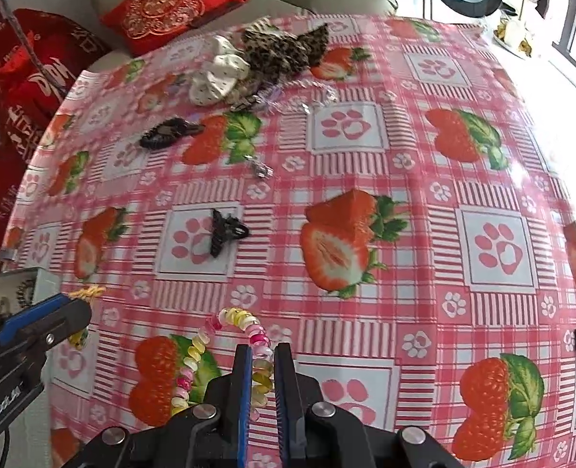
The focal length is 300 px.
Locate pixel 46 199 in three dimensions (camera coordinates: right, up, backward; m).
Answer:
(-0.357, 0.069, -0.335)

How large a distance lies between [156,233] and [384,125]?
0.778 feet

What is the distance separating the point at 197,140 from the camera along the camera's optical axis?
0.983ft

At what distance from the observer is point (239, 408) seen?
69 mm

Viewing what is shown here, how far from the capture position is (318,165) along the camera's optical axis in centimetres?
25.5

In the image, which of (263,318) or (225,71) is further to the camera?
(225,71)

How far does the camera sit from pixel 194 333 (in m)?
0.206

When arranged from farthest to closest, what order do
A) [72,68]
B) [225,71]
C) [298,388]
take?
[72,68] → [225,71] → [298,388]

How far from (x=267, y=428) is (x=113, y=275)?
0.646 feet

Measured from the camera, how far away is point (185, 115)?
0.327m

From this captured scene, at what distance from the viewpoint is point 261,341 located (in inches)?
4.81

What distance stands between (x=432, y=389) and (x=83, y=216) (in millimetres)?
386

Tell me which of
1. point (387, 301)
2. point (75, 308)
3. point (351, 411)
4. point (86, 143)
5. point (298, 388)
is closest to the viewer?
point (298, 388)

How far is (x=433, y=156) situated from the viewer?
238mm

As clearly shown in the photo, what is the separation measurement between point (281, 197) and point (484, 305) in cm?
18.2

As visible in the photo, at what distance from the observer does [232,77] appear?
30.8 centimetres

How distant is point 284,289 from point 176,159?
0.611 feet

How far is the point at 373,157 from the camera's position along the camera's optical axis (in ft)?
0.810

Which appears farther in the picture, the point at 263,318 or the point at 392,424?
the point at 263,318

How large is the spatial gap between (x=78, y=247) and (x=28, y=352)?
0.222 meters

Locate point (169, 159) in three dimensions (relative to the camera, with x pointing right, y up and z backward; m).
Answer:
(-0.125, 0.084, -0.295)

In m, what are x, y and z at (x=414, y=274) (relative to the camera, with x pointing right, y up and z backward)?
(0.091, -0.026, -0.197)
